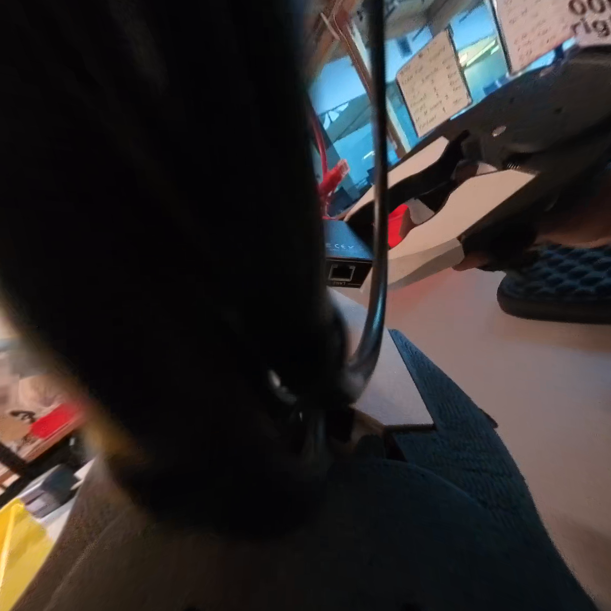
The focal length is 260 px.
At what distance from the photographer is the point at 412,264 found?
0.132 metres

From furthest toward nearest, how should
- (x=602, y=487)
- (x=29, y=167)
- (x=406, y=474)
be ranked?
(x=602, y=487) > (x=406, y=474) > (x=29, y=167)

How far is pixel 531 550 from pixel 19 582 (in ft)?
0.953

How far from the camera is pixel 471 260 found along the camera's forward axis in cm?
13.9

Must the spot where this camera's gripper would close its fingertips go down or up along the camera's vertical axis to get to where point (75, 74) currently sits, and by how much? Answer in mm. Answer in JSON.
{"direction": "up", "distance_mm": 18}

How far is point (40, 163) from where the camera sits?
0.098ft

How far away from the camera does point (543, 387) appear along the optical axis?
0.571 ft

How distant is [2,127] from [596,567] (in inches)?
8.38

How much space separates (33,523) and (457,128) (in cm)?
51.6

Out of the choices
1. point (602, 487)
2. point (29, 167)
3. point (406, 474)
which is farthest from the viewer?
point (602, 487)

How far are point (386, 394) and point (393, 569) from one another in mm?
36

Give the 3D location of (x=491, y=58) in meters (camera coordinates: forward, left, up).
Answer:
(4.312, -3.129, 4.162)

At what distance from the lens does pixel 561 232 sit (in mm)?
143

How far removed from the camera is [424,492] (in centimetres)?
4.8

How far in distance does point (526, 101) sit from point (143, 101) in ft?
0.605

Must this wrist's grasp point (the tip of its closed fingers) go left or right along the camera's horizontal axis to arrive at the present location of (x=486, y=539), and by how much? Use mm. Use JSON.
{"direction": "right", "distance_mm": 30}

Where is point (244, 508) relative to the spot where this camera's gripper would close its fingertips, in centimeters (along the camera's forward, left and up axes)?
(-9.8, 1.0, -4.6)

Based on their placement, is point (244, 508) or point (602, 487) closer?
point (244, 508)

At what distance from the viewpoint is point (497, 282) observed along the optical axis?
0.984 ft

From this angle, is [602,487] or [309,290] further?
[602,487]

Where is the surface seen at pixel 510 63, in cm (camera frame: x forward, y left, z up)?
(99.5, -79.6, 94.0)

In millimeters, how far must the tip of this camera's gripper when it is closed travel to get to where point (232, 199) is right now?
105

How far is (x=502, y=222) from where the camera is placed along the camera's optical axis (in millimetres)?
113

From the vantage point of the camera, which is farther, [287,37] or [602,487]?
[602,487]

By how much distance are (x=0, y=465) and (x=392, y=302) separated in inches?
88.93

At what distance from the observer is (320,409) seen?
60 mm

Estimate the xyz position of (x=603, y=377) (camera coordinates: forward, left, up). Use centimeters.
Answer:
(15.9, -18.5, -4.5)
